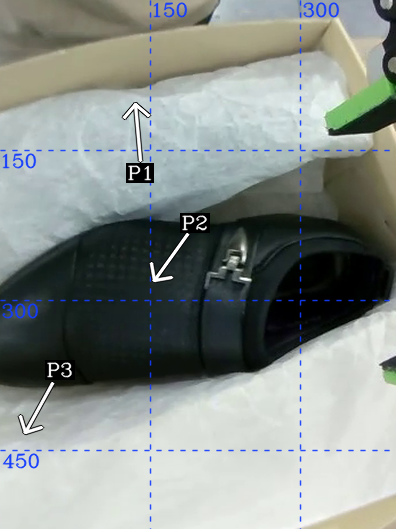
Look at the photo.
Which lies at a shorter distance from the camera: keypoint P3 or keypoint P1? Keypoint P3
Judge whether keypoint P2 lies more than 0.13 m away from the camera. Yes
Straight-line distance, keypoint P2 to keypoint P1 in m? 0.109 m
